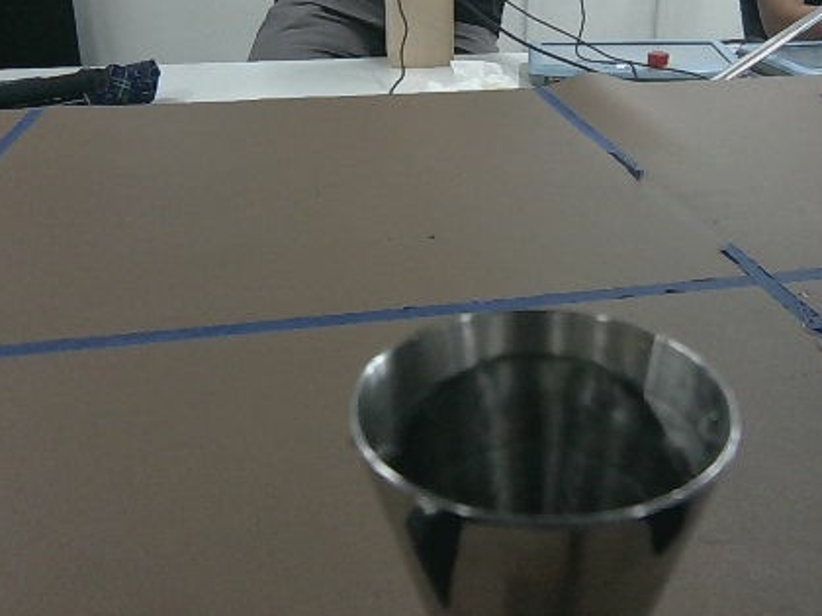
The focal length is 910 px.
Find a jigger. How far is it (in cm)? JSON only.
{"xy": [547, 448], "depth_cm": 13.2}
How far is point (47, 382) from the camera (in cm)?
33.6
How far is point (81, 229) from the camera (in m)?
0.48
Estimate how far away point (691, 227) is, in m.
0.49
